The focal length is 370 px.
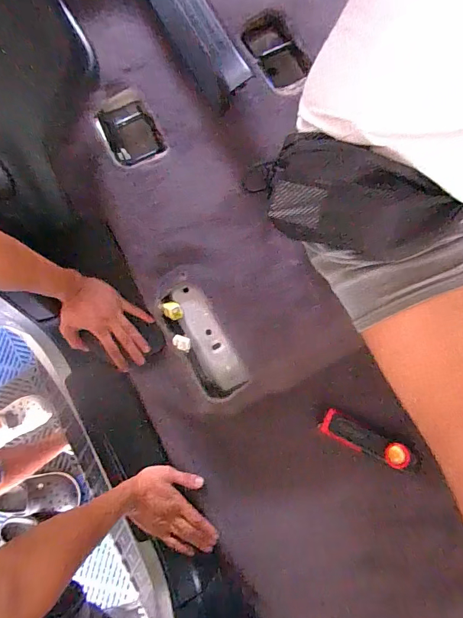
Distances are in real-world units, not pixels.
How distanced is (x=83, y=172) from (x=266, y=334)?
0.384 meters

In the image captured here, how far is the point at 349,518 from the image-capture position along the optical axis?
623mm

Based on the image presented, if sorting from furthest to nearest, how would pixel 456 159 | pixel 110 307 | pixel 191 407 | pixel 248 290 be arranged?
1. pixel 191 407
2. pixel 110 307
3. pixel 248 290
4. pixel 456 159

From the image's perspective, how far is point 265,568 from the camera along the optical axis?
0.627m

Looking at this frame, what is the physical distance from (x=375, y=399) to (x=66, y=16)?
0.801 metres

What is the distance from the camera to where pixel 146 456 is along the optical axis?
69.6 cm

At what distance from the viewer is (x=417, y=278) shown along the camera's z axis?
1.246 feet

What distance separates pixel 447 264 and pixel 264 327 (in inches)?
10.30

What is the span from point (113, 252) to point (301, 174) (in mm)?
344

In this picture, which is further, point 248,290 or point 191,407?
point 191,407

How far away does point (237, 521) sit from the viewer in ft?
2.112

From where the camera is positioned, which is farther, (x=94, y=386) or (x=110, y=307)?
(x=94, y=386)

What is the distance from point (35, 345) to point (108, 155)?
0.389 m

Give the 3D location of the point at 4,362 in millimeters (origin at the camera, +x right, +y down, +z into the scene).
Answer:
(-787, 184, 1299)

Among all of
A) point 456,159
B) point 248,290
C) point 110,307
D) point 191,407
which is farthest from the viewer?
point 191,407

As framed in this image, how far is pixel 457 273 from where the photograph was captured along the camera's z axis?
382 mm

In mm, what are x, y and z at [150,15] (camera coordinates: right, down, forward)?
(-135, -491, 607)

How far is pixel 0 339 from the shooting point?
1300 mm

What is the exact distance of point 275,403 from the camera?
2.197 ft

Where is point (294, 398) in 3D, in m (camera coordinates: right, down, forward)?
(0.113, 0.159, 0.662)

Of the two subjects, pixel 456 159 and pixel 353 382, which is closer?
pixel 456 159

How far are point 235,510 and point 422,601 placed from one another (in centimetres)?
31.7

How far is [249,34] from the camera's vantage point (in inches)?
25.68
